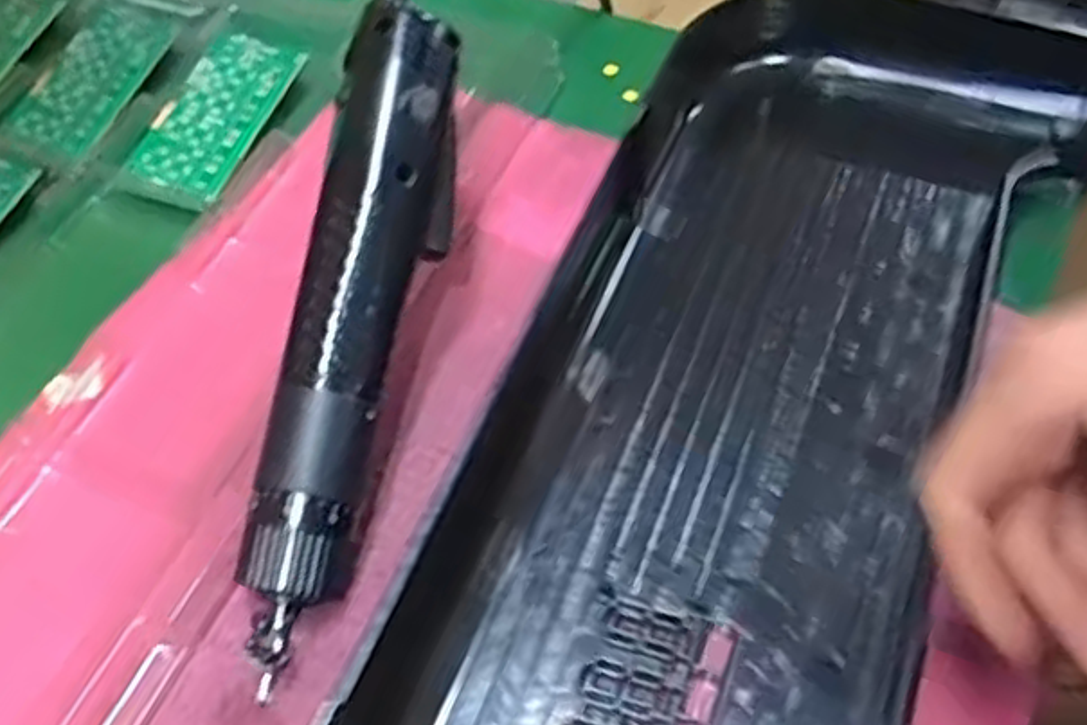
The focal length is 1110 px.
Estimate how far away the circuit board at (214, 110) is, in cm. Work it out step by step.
Opposite edges: (265, 42), (159, 196)
Real size ≈ 8.3 cm
Size in the image = sqrt((265 - 159)^2 + (196 - 42)^2) = 187 px
Distance = focal length * real size / size in the image = 1110 * 8.3 / 187 = 49.3 cm
